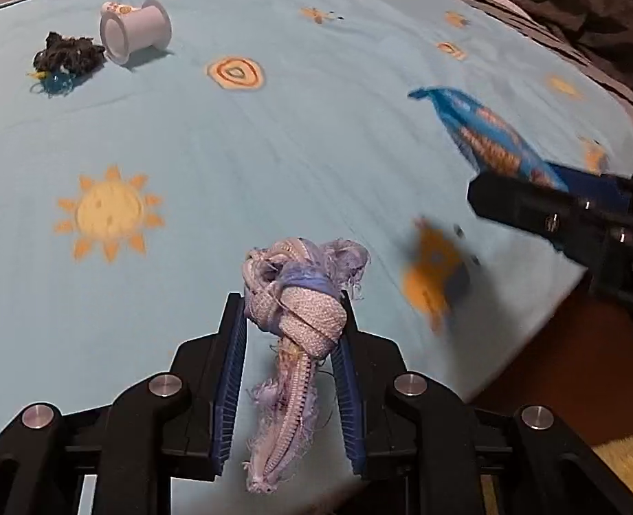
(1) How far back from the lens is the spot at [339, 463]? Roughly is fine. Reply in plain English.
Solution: Roughly 7 inches from the viewpoint.
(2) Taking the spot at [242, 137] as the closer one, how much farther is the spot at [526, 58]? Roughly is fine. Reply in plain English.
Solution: It's 10 inches farther away.
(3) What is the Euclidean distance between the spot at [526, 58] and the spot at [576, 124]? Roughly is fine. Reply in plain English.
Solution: About 7 inches apart.
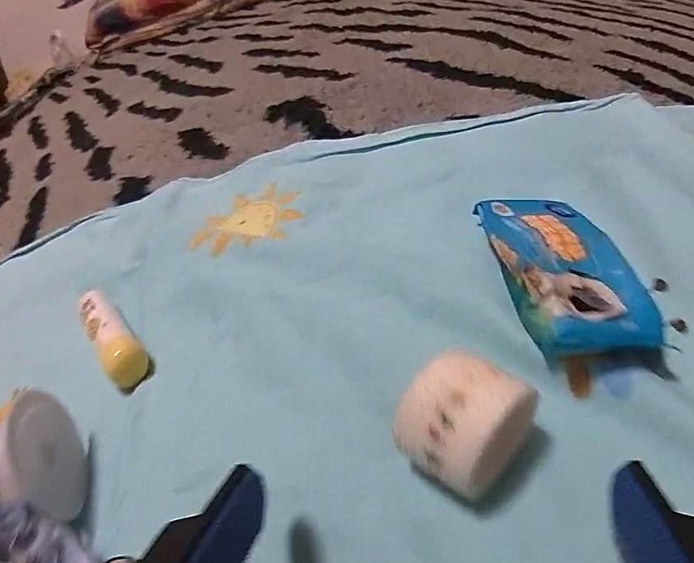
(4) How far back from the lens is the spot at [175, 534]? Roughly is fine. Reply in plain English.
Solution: Roughly 3 inches from the viewpoint.
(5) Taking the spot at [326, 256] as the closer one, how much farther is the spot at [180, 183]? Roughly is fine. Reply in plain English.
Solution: It's 4 inches farther away.
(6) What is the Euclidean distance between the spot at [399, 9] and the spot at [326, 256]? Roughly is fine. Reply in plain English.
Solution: About 23 inches apart.
